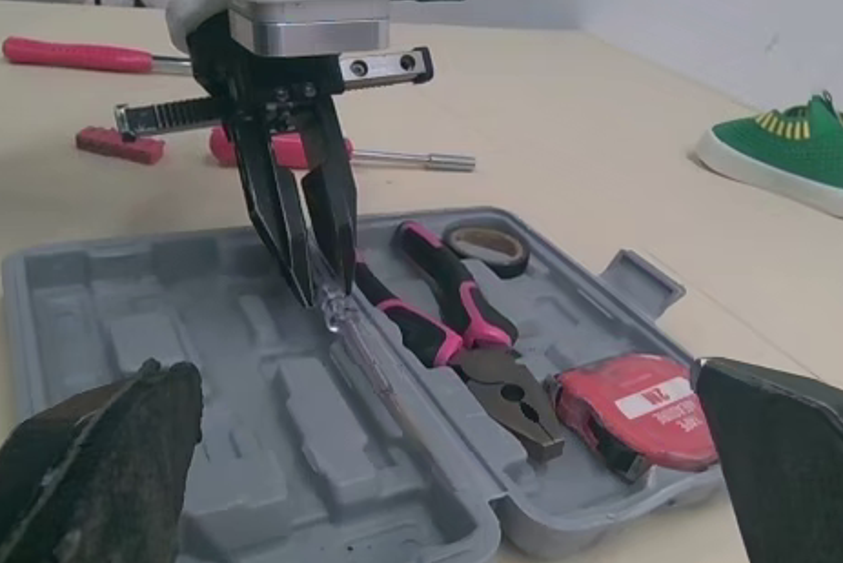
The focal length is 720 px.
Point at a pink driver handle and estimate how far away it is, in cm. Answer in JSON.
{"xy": [31, 51], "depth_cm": 52.2}
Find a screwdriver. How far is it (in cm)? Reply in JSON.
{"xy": [392, 159], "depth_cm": 47.1}
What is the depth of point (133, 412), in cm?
7.6
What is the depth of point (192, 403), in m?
0.098
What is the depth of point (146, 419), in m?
0.079
